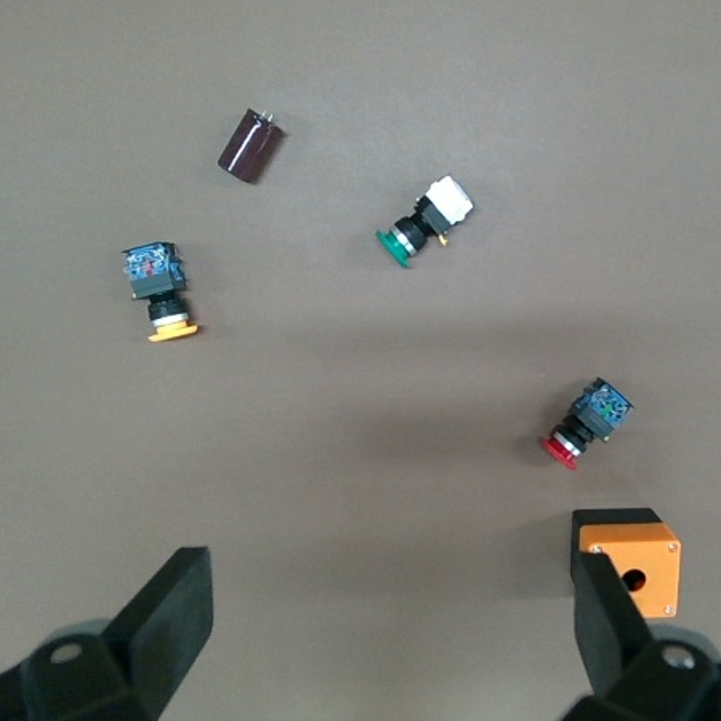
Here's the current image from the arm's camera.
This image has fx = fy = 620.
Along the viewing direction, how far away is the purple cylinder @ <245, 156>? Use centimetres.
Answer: 48.7 centimetres.
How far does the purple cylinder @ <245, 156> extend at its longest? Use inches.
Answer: 2.1 inches.
